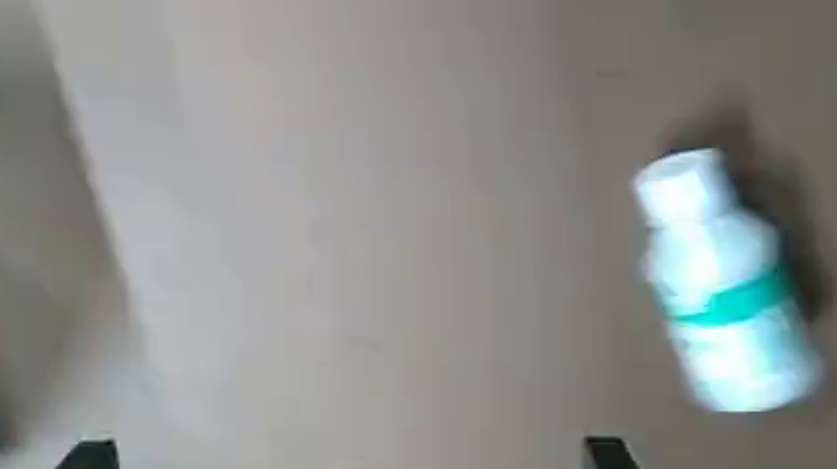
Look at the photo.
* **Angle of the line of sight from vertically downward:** 21 deg
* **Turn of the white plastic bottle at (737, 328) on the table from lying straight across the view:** 62 deg
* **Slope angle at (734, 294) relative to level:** 6 deg
